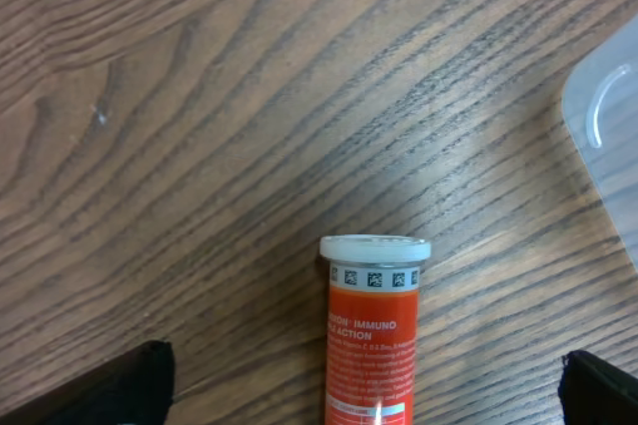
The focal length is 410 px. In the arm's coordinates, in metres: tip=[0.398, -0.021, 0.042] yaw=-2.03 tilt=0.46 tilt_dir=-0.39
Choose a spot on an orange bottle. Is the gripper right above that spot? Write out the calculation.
Orange bottle: at (377, 261)
Going straight down, the gripper lands at: (365, 339)
Error right in the image ≈ 0.004 m
Error up in the image ≈ 0.022 m
Image right, in the arm's axes = (cos(yaw), sin(yaw)) = (cos(-2.03), sin(-2.03)) = (-0.443, -0.896)
Image up, in the arm's axes = (-sin(yaw), cos(yaw)) = (0.896, -0.443)
Move = error right × image right + error up × image up = 0.004 × (-0.443, -0.896) + 0.022 × (0.896, -0.443) = (0.018, -0.013) m
Target = tip + move = (0.398, -0.021) + (0.018, -0.013) = (0.416, -0.034) m
Distance to move = √(0.018² + (-0.013)²) = 0.022 m
Lined up (within 0.02 m)? 0.022 ≥ 0.02, so no
